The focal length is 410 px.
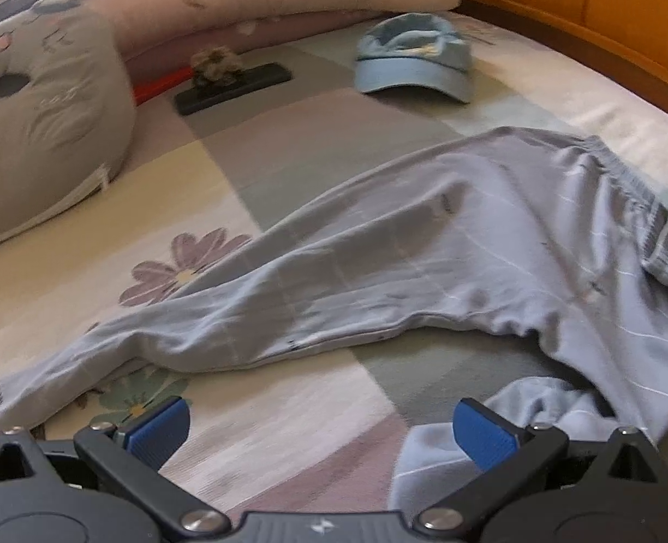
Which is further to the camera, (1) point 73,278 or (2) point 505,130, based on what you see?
(2) point 505,130

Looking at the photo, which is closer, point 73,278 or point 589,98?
point 73,278

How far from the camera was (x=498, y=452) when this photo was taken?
100 mm

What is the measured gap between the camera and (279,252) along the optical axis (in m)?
0.299

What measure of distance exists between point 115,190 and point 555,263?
0.417 metres

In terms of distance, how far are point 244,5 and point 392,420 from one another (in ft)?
2.104

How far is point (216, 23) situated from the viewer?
55.4 centimetres

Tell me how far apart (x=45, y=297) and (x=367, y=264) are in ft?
0.898

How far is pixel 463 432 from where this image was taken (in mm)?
124

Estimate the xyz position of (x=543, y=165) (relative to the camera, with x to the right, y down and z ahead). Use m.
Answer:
(0.215, -0.113, 0.371)

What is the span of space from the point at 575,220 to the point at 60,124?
513mm

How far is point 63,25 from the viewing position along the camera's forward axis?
36.3cm

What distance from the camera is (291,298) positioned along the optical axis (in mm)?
267

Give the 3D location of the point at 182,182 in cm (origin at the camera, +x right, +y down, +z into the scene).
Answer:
(-14.8, -8.9, 37.4)

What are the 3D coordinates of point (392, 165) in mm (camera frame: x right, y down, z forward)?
(53, -97, 362)

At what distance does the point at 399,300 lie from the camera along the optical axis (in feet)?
0.871

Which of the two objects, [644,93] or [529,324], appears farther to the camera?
[644,93]

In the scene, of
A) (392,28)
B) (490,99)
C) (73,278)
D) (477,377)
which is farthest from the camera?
(392,28)

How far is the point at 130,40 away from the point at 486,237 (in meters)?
0.554

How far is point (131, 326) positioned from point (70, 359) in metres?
0.049

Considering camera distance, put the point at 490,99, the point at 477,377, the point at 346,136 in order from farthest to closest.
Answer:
the point at 490,99 > the point at 346,136 > the point at 477,377

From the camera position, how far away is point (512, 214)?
317 millimetres

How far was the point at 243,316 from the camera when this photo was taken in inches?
9.93
